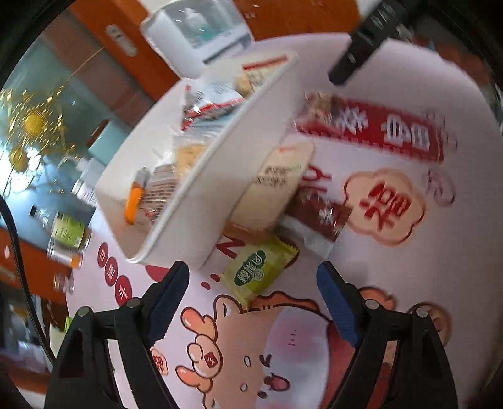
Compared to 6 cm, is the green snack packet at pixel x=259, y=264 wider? No
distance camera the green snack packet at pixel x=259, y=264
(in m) 0.166 m
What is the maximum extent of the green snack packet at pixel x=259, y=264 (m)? 0.064 m
